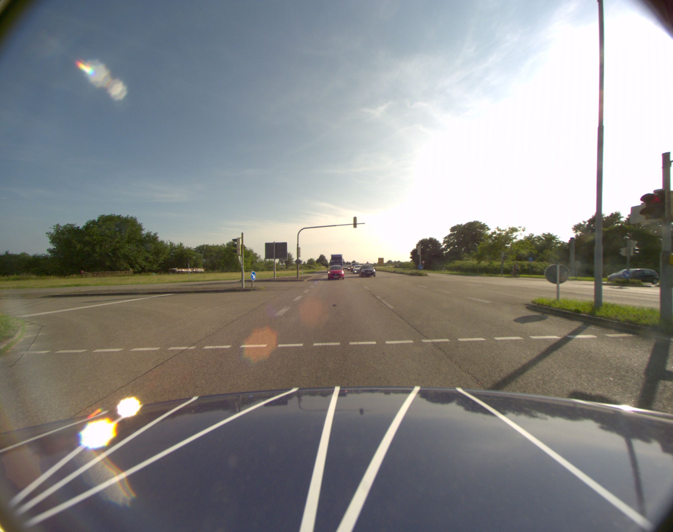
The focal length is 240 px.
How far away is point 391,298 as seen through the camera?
1095 centimetres

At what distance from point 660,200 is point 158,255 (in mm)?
80504

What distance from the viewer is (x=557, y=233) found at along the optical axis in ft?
213

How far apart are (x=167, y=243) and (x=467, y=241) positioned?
328ft

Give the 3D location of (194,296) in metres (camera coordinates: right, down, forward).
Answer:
(-8.77, 1.66, 14.41)

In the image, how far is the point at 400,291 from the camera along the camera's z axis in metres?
13.6

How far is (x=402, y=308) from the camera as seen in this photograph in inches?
340

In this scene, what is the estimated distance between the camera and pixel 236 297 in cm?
1289

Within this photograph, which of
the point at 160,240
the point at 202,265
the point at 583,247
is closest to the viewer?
the point at 583,247

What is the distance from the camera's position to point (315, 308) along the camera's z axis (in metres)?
9.03

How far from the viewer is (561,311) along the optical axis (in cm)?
637

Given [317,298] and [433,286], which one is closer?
[317,298]

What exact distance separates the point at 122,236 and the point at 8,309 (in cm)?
5962

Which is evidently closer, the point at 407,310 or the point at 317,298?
the point at 407,310

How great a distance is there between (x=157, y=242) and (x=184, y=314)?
69.3 metres

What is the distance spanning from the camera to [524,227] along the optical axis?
127 feet

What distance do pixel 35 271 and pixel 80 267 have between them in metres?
6.31

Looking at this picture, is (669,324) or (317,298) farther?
(317,298)

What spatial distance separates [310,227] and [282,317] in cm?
1804

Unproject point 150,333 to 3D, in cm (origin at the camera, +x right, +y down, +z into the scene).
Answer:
(-495, 171, 625)

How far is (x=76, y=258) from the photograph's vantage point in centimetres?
5123

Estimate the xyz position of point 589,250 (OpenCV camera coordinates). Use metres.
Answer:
(50.26, -3.65, 47.30)

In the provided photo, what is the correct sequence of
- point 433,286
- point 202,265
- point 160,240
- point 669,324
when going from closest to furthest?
1. point 669,324
2. point 433,286
3. point 160,240
4. point 202,265
